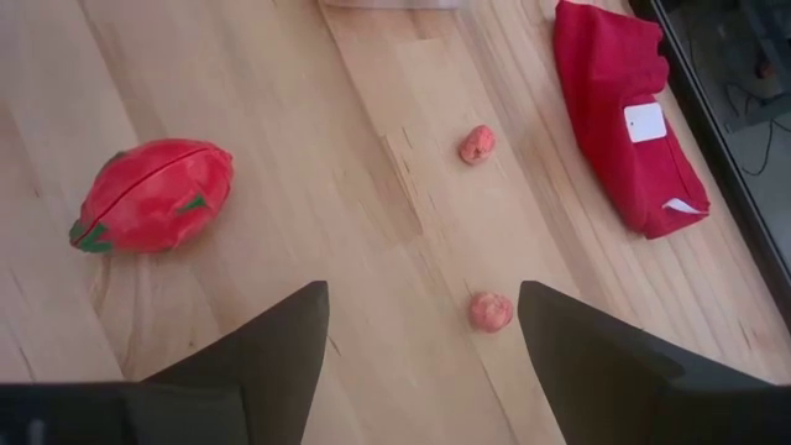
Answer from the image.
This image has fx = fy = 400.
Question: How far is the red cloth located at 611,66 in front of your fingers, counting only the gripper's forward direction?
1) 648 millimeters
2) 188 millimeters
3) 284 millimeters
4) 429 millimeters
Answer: 3

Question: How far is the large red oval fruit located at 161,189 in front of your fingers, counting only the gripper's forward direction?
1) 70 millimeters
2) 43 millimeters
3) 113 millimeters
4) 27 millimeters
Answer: 1

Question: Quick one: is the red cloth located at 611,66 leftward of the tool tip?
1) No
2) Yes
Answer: 1

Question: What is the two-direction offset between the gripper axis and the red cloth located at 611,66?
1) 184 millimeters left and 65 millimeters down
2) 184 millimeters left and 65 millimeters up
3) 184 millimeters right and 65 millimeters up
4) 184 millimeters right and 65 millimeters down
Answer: 3

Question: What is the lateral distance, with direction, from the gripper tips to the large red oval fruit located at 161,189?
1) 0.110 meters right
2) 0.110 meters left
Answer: 2

